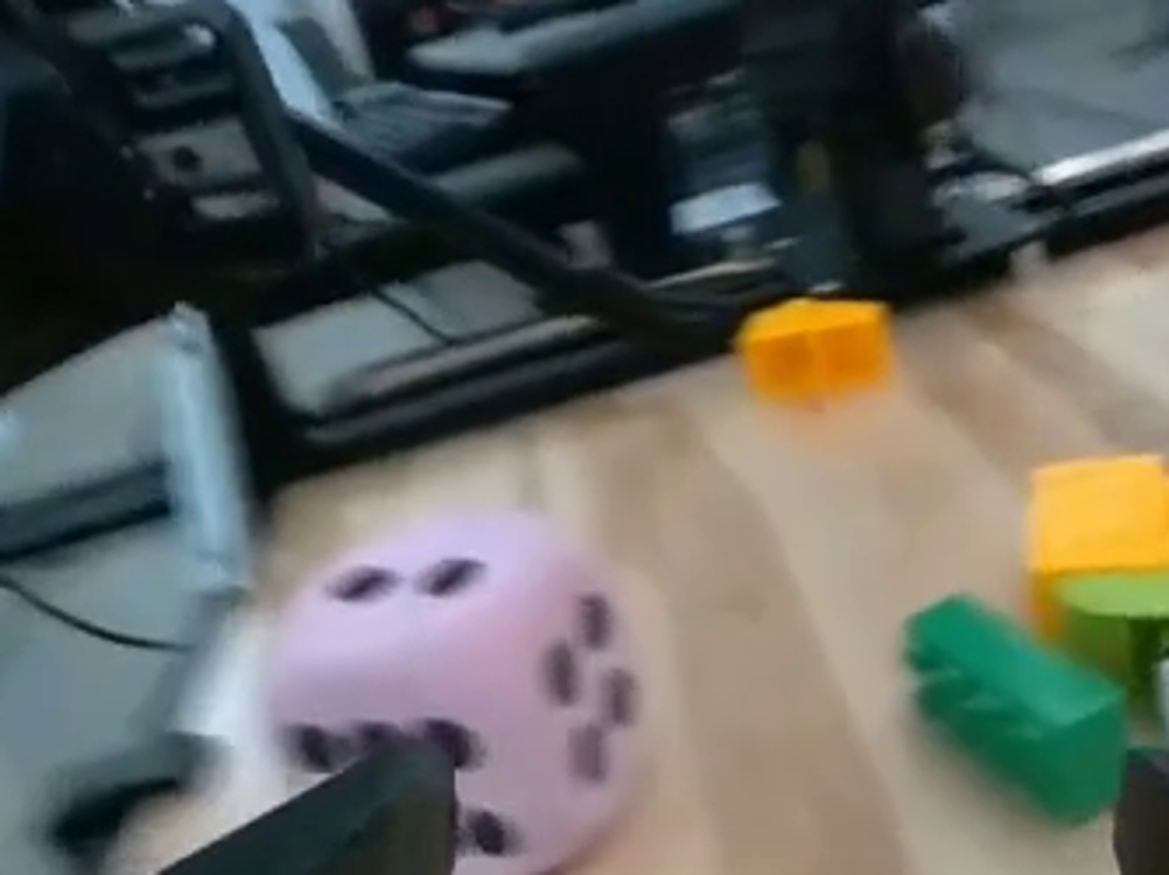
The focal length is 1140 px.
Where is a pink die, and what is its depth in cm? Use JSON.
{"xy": [449, 642], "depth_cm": 27.4}
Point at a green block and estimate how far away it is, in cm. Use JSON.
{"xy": [1009, 698], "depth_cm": 27.3}
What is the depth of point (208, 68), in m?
0.229
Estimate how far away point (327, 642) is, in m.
0.286
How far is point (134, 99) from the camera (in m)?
0.229
